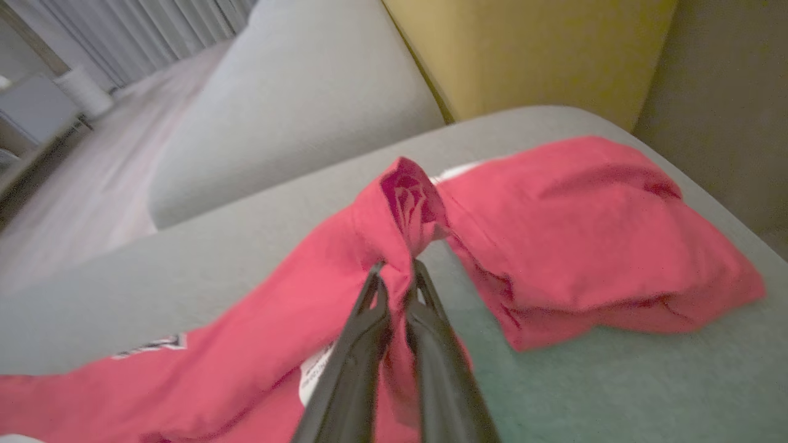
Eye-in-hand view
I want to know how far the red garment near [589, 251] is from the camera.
164 mm

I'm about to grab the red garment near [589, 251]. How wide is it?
150 mm

